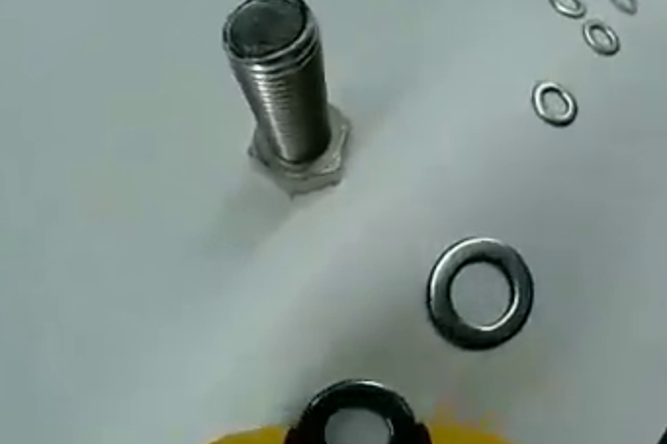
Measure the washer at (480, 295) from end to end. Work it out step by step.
Physical size ~ 3.7 cm
Edge pixels: (480, 237), (480, 349)
Size in pixels = 349 - 237 = 112 px
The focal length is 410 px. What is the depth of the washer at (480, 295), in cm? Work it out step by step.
Depth = focal length * physical size / size in pixels = 410 * 3.7 / 112 = 13.5 cm
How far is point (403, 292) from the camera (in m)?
0.131
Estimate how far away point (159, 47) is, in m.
0.145
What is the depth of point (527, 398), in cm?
12.6
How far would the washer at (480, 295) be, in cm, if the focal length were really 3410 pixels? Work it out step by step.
Depth = focal length * physical size / size in pixels = 3410 * 3.7 / 112 = 112.7 cm
